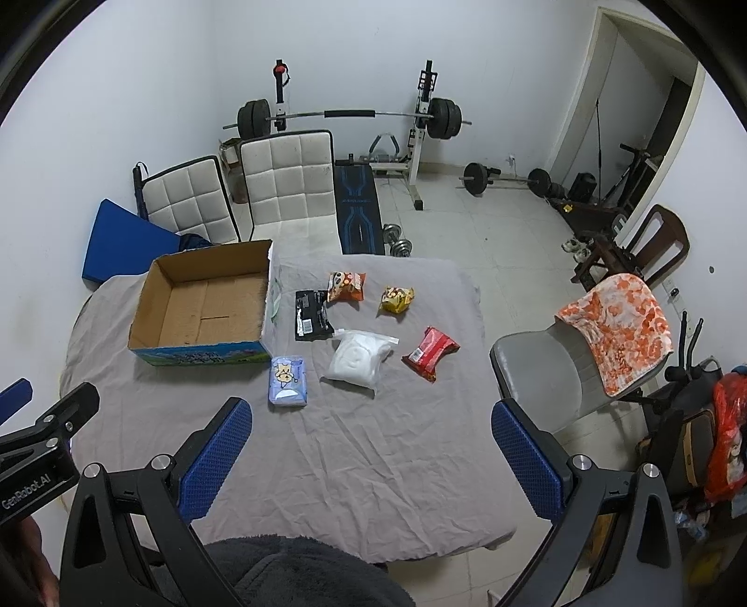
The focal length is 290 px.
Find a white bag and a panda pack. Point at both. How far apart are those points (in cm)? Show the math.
White bag: pixel (356, 357), depth ≈ 57.7 cm
Panda pack: pixel (345, 286), depth ≈ 65.8 cm
Gap in the image plane ≈ 15.4 cm
Depth gap = 65.8 - 57.7 = 8.1 cm
Straight-line distance = √(gap in the image plane² + depth gap²) = √(15.4² + 8.1²) = 17.4 cm
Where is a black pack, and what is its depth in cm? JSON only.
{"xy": [310, 315], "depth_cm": 64.2}
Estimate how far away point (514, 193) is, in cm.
238.3
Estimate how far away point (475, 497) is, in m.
0.46
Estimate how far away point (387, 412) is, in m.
0.54
